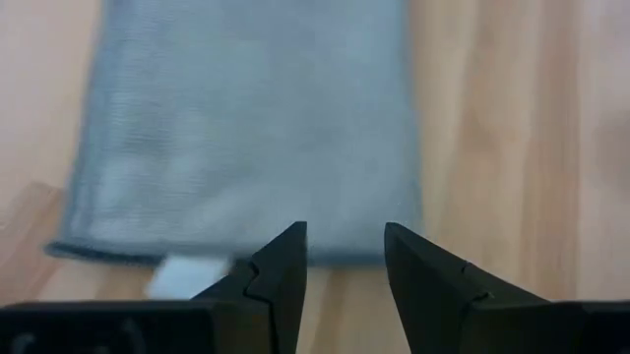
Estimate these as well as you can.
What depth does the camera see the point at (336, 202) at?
14.6 cm, roughly.
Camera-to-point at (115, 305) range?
The depth is 3.5 cm.
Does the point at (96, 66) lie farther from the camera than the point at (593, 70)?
no
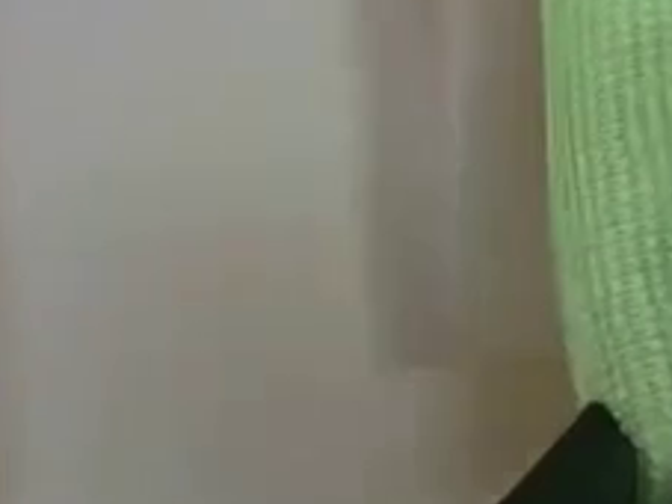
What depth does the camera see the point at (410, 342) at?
12.8 cm, roughly.
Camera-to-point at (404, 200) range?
The depth is 12.8 cm.
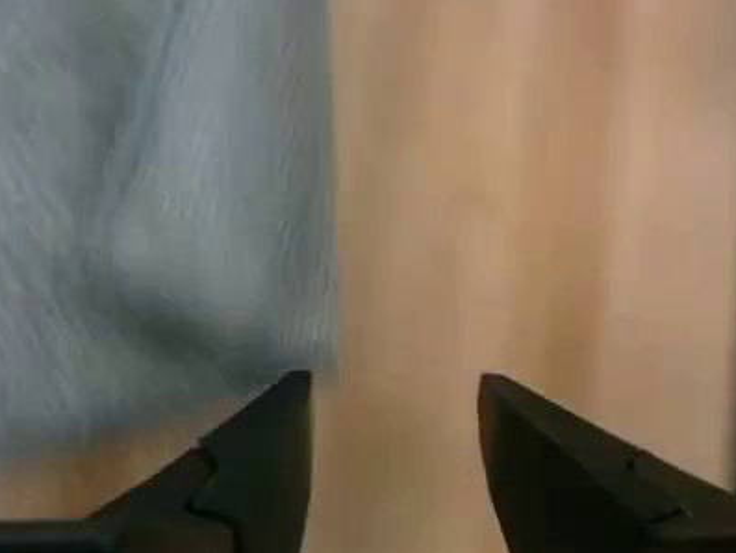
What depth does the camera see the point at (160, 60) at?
10.5 cm, roughly.
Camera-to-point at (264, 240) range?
The depth is 11.2 cm.
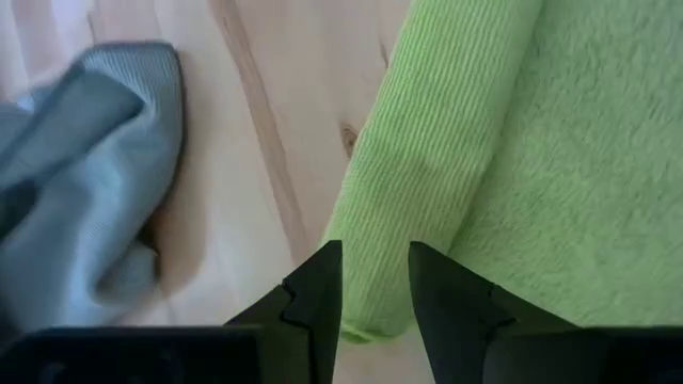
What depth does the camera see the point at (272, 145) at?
17.4 cm, roughly.
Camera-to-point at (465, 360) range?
The depth is 6.7 cm.
